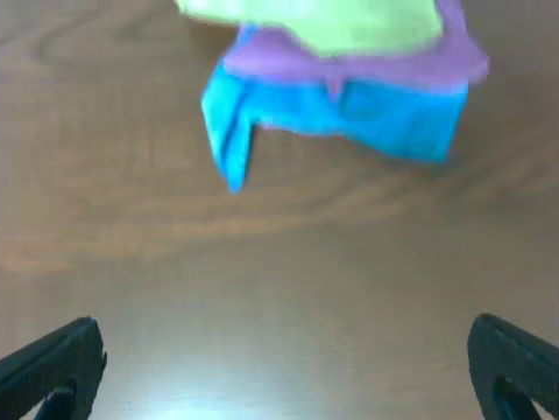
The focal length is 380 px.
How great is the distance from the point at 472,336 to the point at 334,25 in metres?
0.281

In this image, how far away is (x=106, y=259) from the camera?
357mm

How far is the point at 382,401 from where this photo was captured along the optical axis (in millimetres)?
305

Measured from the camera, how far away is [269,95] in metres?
0.344

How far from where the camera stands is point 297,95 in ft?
1.093

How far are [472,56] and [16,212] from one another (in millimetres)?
452

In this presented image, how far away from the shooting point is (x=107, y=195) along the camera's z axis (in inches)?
14.62

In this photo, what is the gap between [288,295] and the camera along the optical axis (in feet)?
1.088

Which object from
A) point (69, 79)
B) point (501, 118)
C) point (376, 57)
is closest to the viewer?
point (376, 57)

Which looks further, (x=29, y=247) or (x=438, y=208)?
(x=29, y=247)

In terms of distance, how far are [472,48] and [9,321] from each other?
1.586 feet

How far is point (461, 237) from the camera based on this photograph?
0.327 m

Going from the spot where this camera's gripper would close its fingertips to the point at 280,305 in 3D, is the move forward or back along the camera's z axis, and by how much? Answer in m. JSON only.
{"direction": "forward", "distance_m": 0.236}

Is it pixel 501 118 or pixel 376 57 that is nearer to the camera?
pixel 376 57

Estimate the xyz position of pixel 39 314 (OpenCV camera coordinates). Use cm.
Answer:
(-22.6, 9.8, 35.2)

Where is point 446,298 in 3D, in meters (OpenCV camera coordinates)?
(0.141, 0.074, 0.317)

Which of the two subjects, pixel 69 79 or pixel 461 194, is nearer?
pixel 461 194

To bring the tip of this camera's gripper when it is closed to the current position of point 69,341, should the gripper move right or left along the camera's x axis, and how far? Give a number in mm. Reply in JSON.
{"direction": "left", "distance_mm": 46}

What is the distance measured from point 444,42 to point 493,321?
0.957 feet

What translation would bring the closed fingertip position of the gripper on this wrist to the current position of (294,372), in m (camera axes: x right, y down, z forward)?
(0.013, 0.102, 0.222)

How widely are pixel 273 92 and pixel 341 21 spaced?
8.3 centimetres

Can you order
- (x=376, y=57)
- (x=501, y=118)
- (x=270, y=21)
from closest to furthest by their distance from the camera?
(x=376, y=57) < (x=270, y=21) < (x=501, y=118)

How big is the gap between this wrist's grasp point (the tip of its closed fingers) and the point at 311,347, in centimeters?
24.1

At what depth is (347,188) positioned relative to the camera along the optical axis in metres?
0.347

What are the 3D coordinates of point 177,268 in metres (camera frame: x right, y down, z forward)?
(-0.094, 0.054, 0.348)

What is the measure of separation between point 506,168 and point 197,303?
301 mm

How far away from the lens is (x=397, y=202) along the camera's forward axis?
0.339 m
